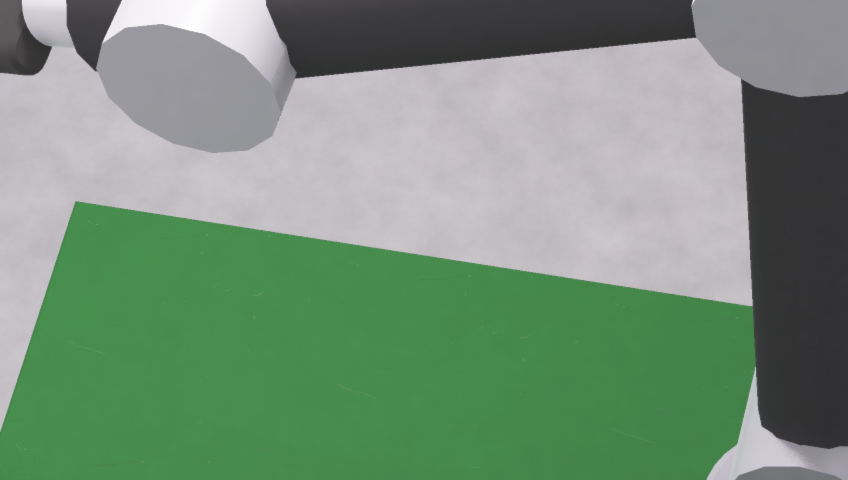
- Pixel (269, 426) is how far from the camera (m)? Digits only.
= 1.55
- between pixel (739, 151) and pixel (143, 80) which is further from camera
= pixel (739, 151)
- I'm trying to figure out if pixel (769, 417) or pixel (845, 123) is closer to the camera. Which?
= pixel (845, 123)
